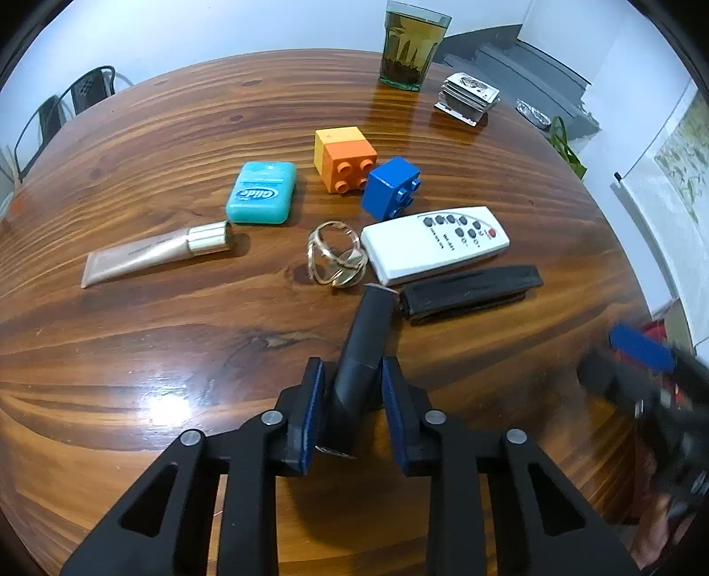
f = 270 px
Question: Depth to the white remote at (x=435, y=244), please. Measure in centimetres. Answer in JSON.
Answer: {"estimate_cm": 15}

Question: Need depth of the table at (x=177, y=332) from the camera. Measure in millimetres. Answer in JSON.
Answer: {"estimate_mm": 127}

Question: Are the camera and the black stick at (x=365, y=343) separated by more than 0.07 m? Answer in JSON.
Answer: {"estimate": true}

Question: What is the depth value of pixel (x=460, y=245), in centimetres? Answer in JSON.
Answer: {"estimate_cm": 16}

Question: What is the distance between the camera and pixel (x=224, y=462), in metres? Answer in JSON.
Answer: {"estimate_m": 0.06}

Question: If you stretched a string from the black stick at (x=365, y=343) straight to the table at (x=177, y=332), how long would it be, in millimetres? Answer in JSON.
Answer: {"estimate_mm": 102}

